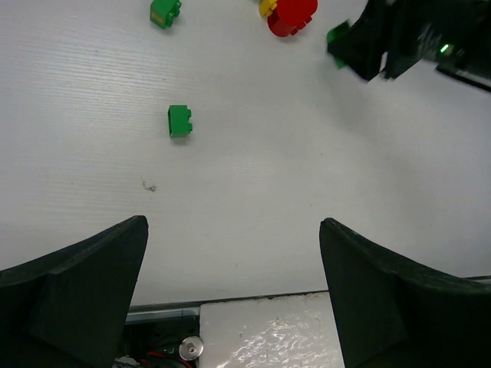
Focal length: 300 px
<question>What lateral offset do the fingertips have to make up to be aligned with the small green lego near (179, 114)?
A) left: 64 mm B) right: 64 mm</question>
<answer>A</answer>
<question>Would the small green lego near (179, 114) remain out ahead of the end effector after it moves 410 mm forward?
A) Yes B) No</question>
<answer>B</answer>
